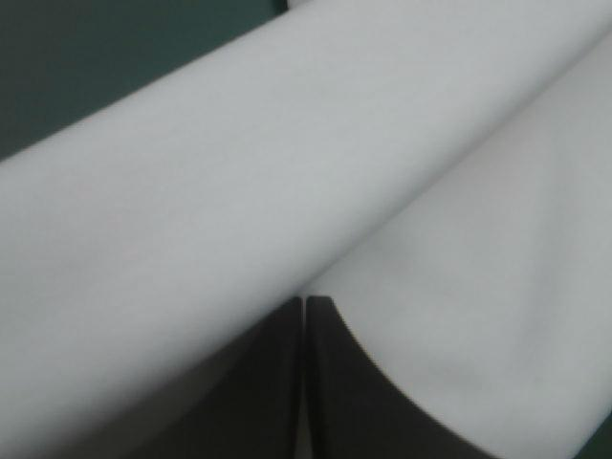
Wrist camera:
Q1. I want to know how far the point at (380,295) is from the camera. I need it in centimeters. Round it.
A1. approx. 14 cm

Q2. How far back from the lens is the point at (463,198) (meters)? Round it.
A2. approx. 0.15 m

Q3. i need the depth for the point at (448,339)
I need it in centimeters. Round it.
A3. approx. 14 cm

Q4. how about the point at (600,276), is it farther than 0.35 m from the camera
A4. no

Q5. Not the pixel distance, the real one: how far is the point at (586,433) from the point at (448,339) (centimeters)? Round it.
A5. approx. 6 cm

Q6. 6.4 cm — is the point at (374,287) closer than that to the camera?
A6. no

